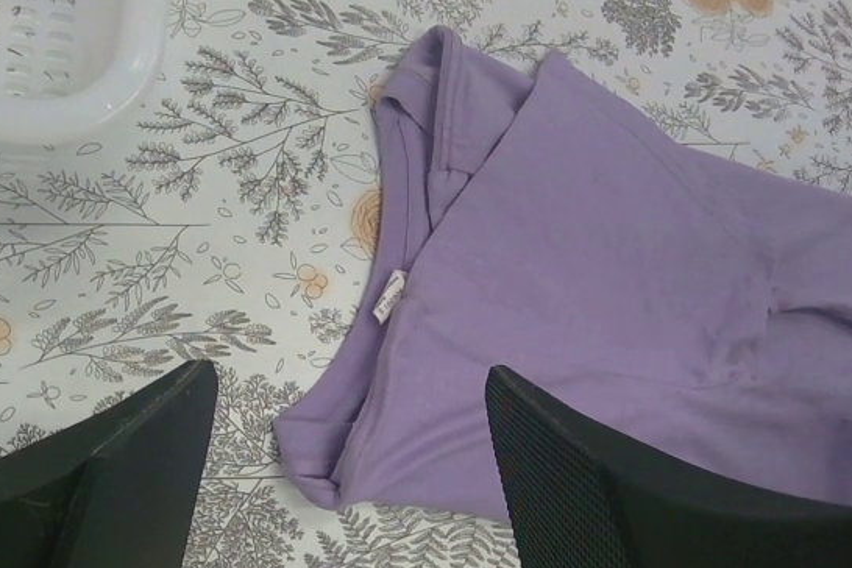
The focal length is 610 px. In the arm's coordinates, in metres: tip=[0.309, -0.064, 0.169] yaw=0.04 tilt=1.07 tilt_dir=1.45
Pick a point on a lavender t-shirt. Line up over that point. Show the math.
Lavender t-shirt: pixel (670, 286)
Going straight down, the gripper lands at: (258, 392)
Offset right in the picture ~ 0.241 m
Offset up in the picture ~ 0.064 m
Picture right, in the arm's axes = (cos(yaw), sin(yaw)) = (cos(0.04), sin(0.04)) = (0.999, 0.040)
Picture up, in the arm's axes = (-sin(yaw), cos(yaw)) = (-0.040, 0.999)
Move = offset right * picture right + offset up * picture up = 0.241 * (0.999, 0.040) + 0.064 * (-0.040, 0.999) = (0.238, 0.074) m
New position = tip + move = (0.309, -0.064) + (0.238, 0.074) = (0.547, 0.010) m
Distance to move = sqrt(0.238**2 + 0.074**2) = 0.249 m
Lined up before the move (within 0.02 m)? 0.249 >= 0.02, so no
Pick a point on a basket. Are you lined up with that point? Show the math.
Basket: pixel (17, 33)
Going straight down, the gripper lands at: (258, 392)
Offset right in the picture ~ -0.119 m
Offset up in the picture ~ 0.164 m
Picture right, in the arm's axes = (cos(yaw), sin(yaw)) = (cos(0.04), sin(0.04)) = (0.999, 0.040)
Picture up, in the arm's axes = (-sin(yaw), cos(yaw)) = (-0.040, 0.999)
Move = offset right * picture right + offset up * picture up = -0.119 * (0.999, 0.040) + 0.164 * (-0.040, 0.999) = (-0.125, 0.159) m
New position = tip + move = (0.309, -0.064) + (-0.125, 0.159) = (0.184, 0.095) m
Distance to move = sqrt((-0.125)**2 + 0.159**2) = 0.202 m
Lined up (within 0.02 m)? 0.202 >= 0.02, so no
